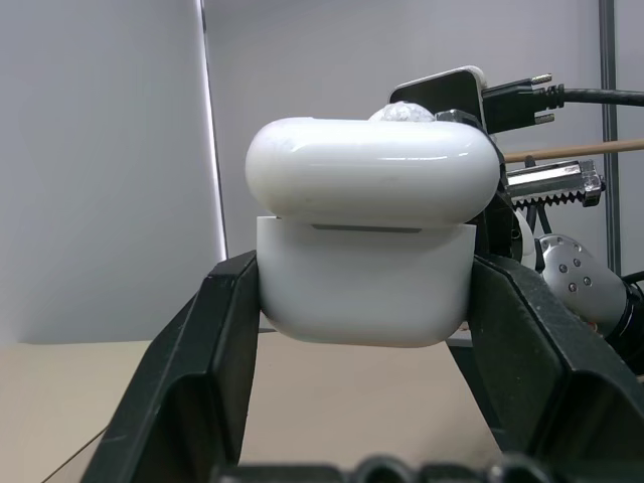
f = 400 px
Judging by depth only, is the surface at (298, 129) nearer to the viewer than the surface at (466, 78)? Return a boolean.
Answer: true
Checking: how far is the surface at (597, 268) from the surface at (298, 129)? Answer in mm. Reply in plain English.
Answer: The surface at (597, 268) and the surface at (298, 129) sit about 256 mm from each other.
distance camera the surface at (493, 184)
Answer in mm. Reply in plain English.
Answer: The surface at (493, 184) appears at a camera distance of 76 mm.
